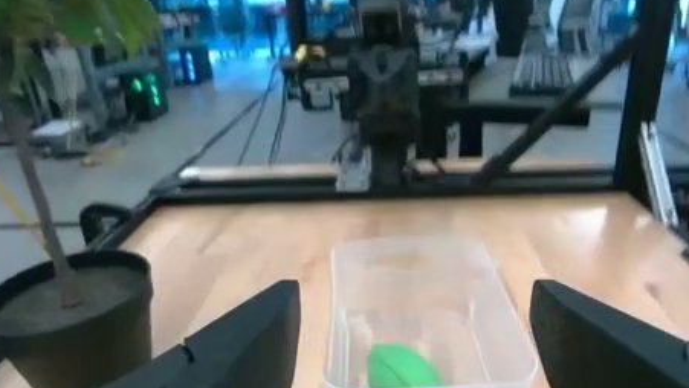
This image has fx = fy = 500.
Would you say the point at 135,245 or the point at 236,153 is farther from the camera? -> the point at 236,153
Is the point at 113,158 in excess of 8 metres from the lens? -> nope
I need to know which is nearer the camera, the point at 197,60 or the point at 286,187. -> the point at 286,187
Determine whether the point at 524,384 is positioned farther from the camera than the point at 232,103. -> nope
